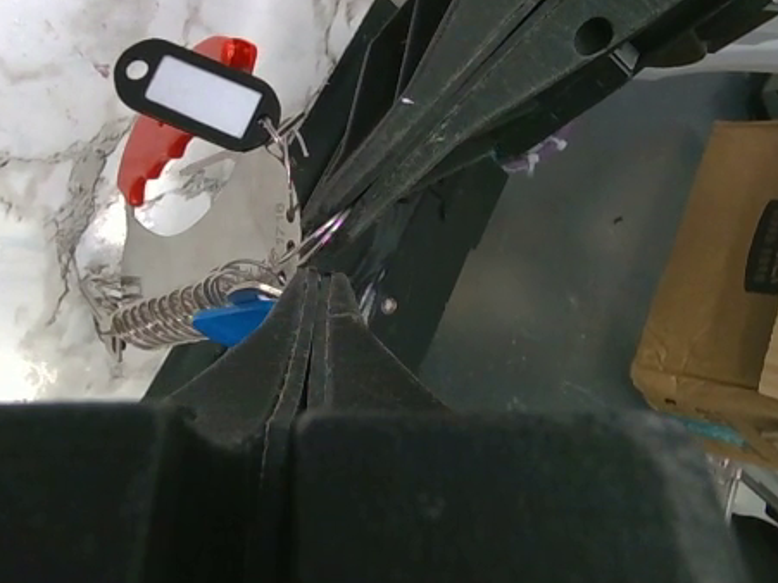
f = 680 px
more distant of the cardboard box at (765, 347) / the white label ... the cardboard box
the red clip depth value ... 0.26 m
